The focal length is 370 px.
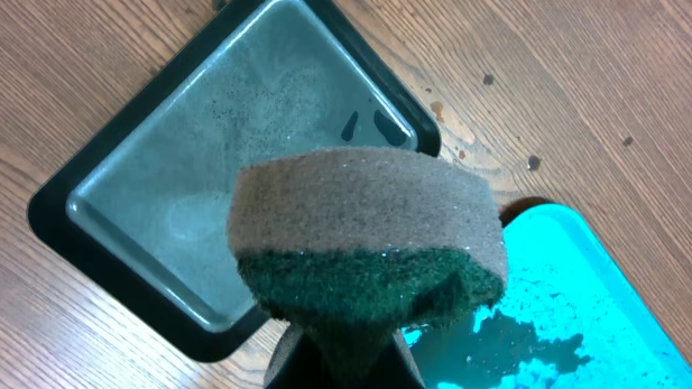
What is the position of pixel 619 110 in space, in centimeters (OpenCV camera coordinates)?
(26.2, -8.1, 34.7)

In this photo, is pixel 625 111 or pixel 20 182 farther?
pixel 625 111

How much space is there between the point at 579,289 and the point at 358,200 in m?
0.395

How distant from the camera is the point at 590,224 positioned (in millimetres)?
363

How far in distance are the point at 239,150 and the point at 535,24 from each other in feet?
0.924

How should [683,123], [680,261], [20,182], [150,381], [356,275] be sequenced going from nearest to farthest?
1. [356,275]
2. [20,182]
3. [150,381]
4. [683,123]
5. [680,261]

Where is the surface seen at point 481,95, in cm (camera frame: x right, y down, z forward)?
(12.1, -8.8, 32.6)

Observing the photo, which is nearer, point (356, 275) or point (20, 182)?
point (356, 275)

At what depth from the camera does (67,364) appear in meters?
0.318

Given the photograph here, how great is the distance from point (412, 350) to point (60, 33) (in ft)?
1.321

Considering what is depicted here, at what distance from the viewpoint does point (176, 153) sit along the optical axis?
0.292 m

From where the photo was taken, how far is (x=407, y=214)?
0.218 ft

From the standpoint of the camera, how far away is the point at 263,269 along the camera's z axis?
6.6cm

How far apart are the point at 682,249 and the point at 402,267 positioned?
0.473 m

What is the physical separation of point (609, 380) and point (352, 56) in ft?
1.425

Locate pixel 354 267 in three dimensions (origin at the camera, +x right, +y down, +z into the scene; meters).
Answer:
(0.002, 0.013, 0.063)

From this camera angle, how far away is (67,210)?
11.21 inches

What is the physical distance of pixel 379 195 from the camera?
0.223ft

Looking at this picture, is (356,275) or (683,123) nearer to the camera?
(356,275)

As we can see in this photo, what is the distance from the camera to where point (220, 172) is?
0.982 ft

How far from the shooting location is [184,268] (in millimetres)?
310

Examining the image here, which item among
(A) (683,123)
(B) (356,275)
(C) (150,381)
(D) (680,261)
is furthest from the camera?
(D) (680,261)

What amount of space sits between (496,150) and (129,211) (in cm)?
32.3
